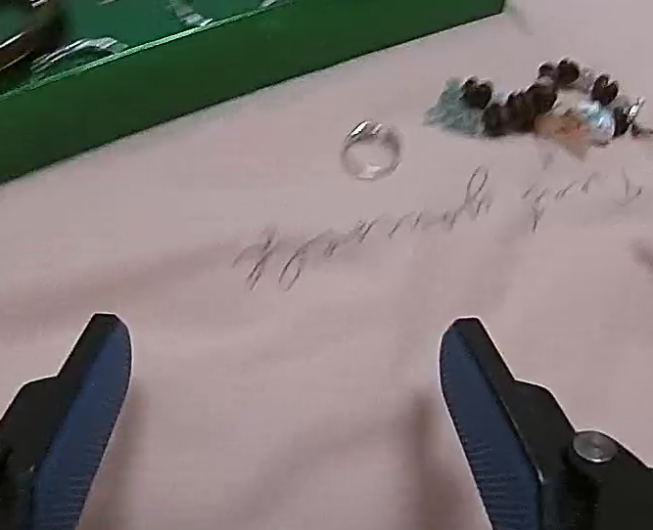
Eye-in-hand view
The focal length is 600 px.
Of pixel (47, 202) and pixel (596, 465), the lower depth value goes to pixel (596, 465).
Checking pixel (120, 253) against pixel (238, 512), the one with less depth is pixel (238, 512).
Between pixel (374, 358) and pixel (522, 104), the one closer to the camera is pixel (374, 358).
Pixel (104, 234) sits 17 cm from the camera.
